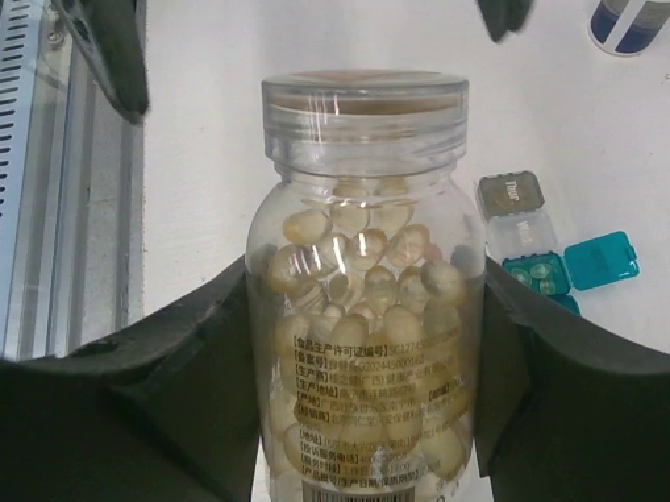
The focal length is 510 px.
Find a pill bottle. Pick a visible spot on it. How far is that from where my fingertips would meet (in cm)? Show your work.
Where the fingertips would meet: pixel (368, 254), depth ≈ 14.9 cm
Pill bottle: pixel (366, 249), depth ≈ 8.7 cm
Forward = object depth − fingertip depth = 8.7 − 14.9 = -6.2 cm
Right of the fingertips ≈ 0.0 cm
Down from the fingertips ≈ -0.8 cm
Distance = √(forward² + right² + down²) = √((-6.2)² + 0.0² + (-0.8)²) = 6.3 cm
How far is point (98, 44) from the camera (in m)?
0.11
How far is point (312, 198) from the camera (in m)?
0.09
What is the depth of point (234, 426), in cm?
10.0
